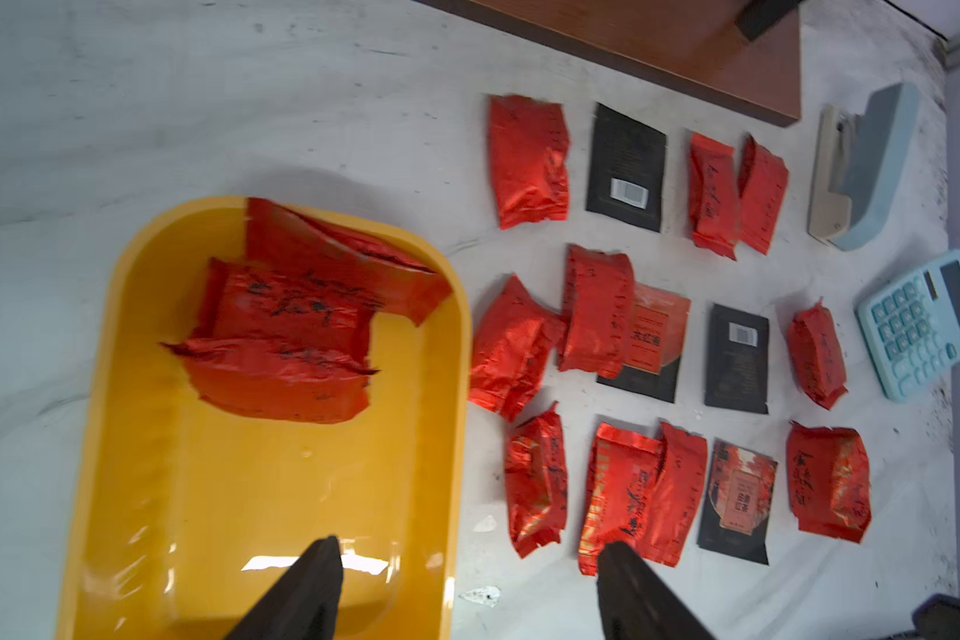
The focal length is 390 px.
**Question:** Which direction, right or left, would a robot push the tray at (208, 495) to get it to the crinkled red tea bag at (528, 136)?
**Answer:** right

**Question:** vertically in the picture, does the crinkled red tea bag at (528, 136) go down or up to reach the tray at (208, 495)?
**Answer:** down

**Question:** The red foil sachet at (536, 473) stays where it is. Does the tray at (208, 495) need to be moved left or right to reach it?
**Answer:** right

**Question:** if the fingers only open to 100 millimeters, is the crinkled red tea bag at (528, 136) narrow enough for them? Return a boolean.
**Answer:** true

**Question:** Is the red foil sachet less than 20 millimeters in width? Return a boolean.
**Answer:** false

**Question:** Is the crinkled red tea bag at (528, 136) down or up from the red foil sachet, going by the image?
**Answer:** up

